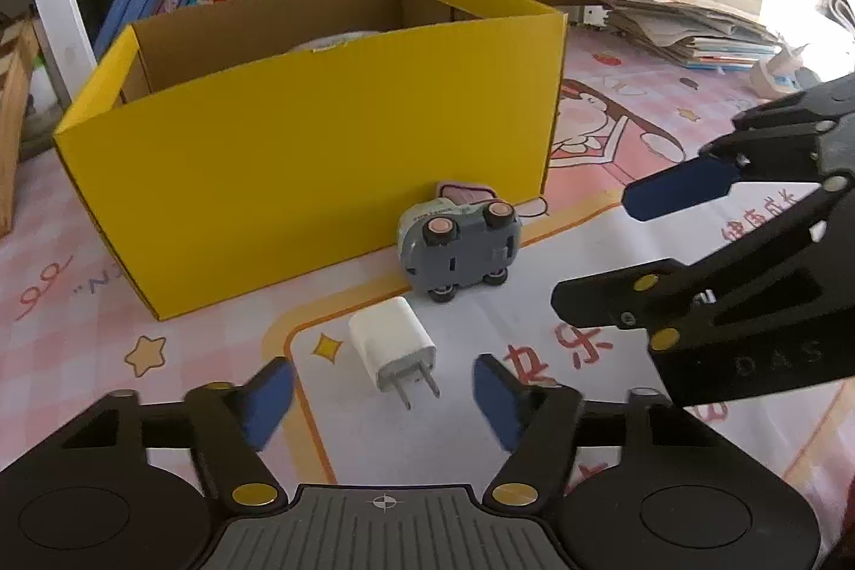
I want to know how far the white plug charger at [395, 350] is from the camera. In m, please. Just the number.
0.170
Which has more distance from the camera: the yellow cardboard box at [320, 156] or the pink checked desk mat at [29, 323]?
pink checked desk mat
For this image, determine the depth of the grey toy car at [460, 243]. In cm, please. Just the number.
19.8
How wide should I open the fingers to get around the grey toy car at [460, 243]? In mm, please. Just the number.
61
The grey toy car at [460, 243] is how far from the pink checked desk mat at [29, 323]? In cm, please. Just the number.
27.3
